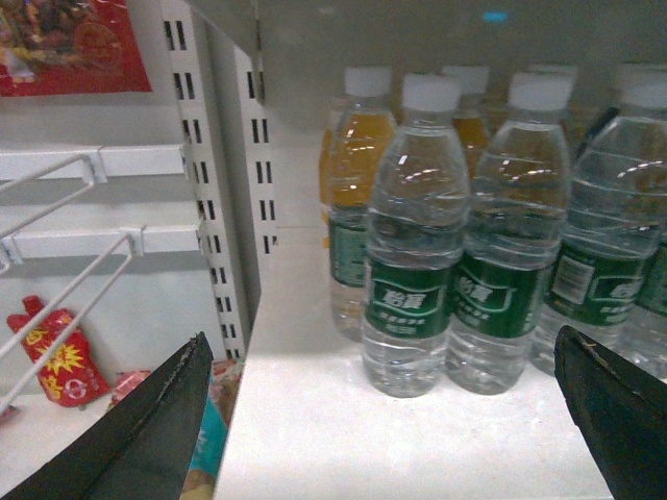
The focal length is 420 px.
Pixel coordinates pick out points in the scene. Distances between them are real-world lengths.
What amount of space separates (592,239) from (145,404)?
27.9 cm

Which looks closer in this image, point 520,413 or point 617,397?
point 617,397

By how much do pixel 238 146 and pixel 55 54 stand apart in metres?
0.190

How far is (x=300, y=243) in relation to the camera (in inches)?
21.34

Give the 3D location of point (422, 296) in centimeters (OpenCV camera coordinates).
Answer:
(4.9, 2.4, 26.8)

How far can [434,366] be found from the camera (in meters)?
0.309

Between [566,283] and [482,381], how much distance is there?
0.093m

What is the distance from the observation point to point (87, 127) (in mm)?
453

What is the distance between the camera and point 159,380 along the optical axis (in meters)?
0.081

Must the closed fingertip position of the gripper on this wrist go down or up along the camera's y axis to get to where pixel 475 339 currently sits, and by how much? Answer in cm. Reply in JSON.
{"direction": "down", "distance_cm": 3.4}

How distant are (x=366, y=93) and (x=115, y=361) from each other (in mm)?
555

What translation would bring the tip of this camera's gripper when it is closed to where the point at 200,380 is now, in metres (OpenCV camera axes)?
(-0.041, 0.005, -0.007)

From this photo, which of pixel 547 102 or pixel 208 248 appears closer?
pixel 547 102

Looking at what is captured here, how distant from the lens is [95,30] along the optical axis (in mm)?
367

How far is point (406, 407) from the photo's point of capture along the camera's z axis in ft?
1.030

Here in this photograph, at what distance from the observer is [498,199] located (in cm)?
24.8

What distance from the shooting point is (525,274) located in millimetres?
259

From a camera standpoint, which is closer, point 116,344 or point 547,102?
point 547,102

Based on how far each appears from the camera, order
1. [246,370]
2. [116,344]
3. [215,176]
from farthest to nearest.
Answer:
1. [116,344]
2. [215,176]
3. [246,370]

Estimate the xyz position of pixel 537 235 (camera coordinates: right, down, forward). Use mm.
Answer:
(114, -13, 251)

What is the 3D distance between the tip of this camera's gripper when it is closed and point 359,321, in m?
0.264

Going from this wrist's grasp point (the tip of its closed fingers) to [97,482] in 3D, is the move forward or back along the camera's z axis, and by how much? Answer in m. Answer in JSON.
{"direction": "back", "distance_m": 0.039}

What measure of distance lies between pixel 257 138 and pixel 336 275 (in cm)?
21.7

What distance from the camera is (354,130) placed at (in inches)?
11.88

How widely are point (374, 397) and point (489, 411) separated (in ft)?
0.277

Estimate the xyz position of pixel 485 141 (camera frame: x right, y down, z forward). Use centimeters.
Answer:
(9.6, -8.1, 29.0)

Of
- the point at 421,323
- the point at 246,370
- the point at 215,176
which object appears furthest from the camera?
the point at 215,176
